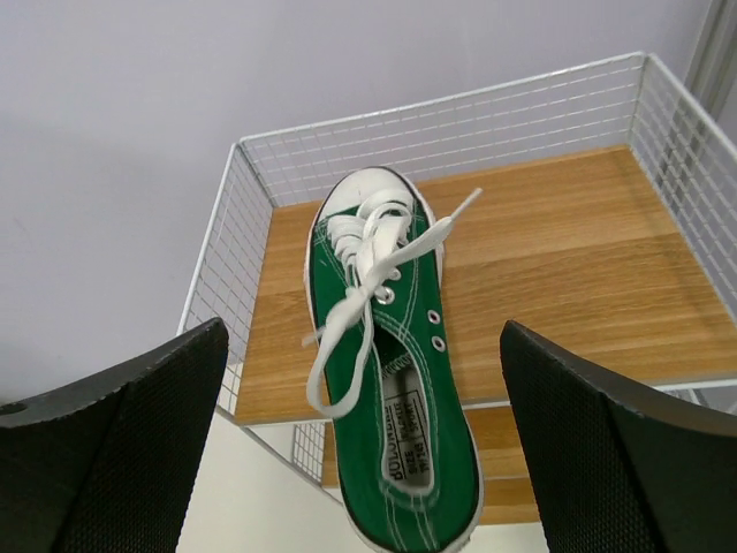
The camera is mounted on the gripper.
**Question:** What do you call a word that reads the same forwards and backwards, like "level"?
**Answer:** A word like that is called a palindrome.

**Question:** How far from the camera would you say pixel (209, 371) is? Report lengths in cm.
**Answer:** 13.2 centimetres

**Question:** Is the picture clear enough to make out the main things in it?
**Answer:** Yes, the main things are easy to make out, though the image is a little soft.

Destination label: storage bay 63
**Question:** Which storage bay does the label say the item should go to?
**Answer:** The label says it should go to storage bay 63.

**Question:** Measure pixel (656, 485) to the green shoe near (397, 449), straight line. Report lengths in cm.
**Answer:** 13.3 centimetres

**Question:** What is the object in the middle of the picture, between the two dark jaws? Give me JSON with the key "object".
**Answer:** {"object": "green shoe with white laces"}

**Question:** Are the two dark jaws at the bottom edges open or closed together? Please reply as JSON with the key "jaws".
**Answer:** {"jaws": "open"}

